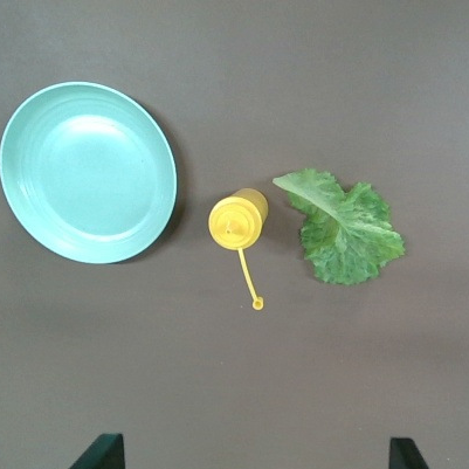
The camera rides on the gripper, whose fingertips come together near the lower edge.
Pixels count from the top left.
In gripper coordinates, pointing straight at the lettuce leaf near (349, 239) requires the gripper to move up.
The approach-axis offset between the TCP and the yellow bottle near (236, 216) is 9 inches.
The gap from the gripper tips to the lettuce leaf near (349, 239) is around 15 inches.
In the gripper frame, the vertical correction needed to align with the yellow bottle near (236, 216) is 4 inches up.
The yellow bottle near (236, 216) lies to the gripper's left.
